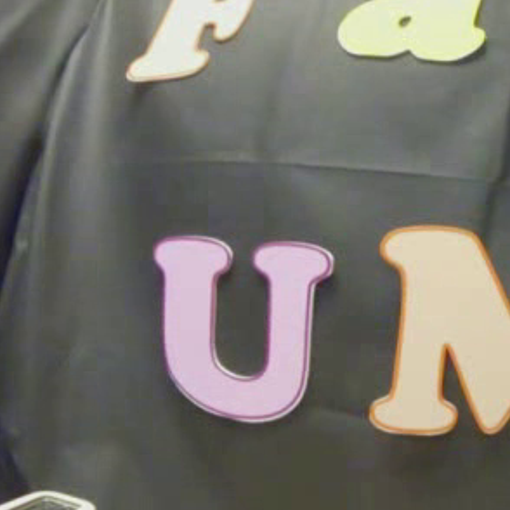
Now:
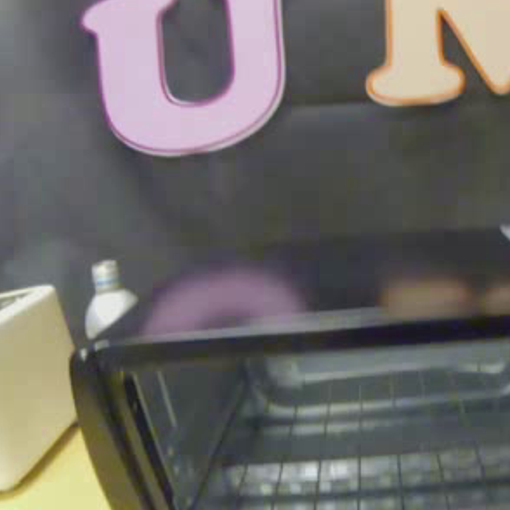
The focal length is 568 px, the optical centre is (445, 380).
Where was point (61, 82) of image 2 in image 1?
[133, 302]
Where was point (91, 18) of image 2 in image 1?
[161, 253]
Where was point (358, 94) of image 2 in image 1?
[364, 415]
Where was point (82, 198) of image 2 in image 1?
[137, 416]
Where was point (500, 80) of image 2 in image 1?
[490, 422]
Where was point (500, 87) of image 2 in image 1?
[489, 428]
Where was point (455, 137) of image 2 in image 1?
[444, 462]
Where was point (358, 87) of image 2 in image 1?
[364, 409]
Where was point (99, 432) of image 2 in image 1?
out of view
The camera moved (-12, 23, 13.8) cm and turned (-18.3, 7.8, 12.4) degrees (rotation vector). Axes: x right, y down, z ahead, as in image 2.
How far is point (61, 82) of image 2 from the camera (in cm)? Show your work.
Same point in image 1: (133, 302)
Lens distortion: too large to triangulate
Estimated depth ≈ 54.0 cm
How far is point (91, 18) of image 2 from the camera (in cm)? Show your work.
Same point in image 1: (161, 253)
Lens distortion: too large to triangulate
Estimated depth ≈ 49.9 cm
